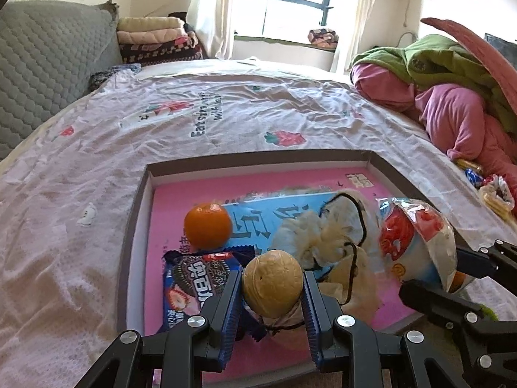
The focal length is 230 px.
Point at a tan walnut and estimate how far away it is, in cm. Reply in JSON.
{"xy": [273, 282], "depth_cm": 10.1}
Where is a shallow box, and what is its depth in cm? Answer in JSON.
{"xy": [136, 219], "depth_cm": 17.2}
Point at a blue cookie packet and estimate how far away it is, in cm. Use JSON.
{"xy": [197, 279], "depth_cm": 13.6}
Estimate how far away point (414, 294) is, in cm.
10.9
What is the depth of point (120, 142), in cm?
29.5
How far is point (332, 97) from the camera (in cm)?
62.0
